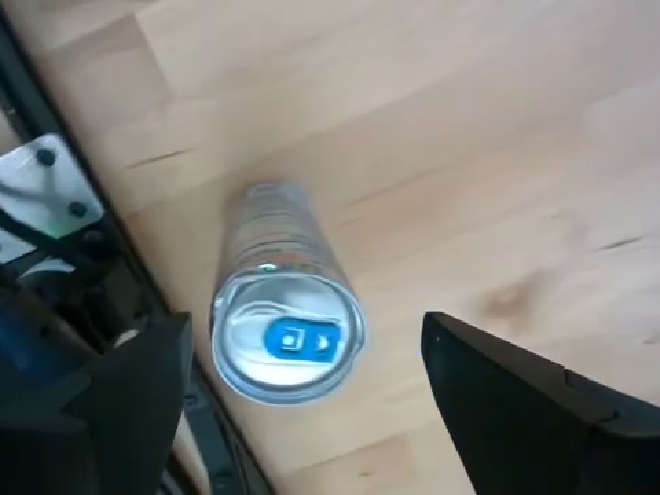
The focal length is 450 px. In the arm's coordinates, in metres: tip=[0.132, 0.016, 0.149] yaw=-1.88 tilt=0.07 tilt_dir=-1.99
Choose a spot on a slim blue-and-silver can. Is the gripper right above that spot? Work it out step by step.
Slim blue-and-silver can: at (288, 330)
Where the gripper would land: (290, 277)
Gap right in the image ≈ -0.001 m
Gap up in the image ≈ -0.017 m
Image right, in the arm's axes = (cos(yaw), sin(yaw)) = (cos(-1.88), sin(-1.88)) = (-0.304, -0.953)
Image up, in the arm's axes = (-sin(yaw), cos(yaw)) = (0.953, -0.304)
Move = gap right × image right + gap up × image up = -0.001 × (-0.304, -0.953) + (-0.017) × (0.953, -0.304) = (-0.016, 0.006) m
Goal = tip + move = (0.132, 0.016) + (-0.016, 0.006) = (0.116, 0.022) m
Length of the move = √((-0.016)² + 0.006²) = 0.017 m
Lined up (within 0.02 m)? 0.017 < 0.02, so yes
